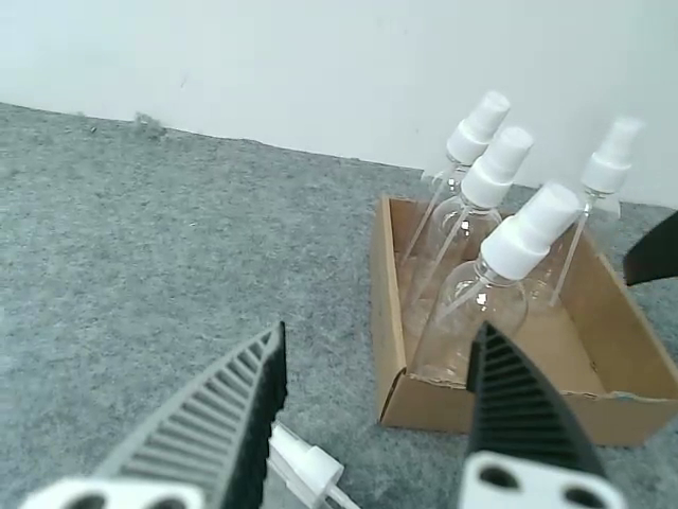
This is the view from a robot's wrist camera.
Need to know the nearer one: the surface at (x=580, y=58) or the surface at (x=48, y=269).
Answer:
surface at (x=48, y=269)
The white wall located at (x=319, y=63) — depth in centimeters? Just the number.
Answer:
50.6
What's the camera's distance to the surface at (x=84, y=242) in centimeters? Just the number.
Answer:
36.2
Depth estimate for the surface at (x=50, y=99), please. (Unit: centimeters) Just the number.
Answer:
54.5
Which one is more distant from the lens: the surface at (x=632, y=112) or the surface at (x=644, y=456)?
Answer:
surface at (x=632, y=112)
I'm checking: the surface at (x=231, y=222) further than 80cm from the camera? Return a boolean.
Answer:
False
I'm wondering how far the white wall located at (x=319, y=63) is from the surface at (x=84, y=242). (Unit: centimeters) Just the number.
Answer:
29.6
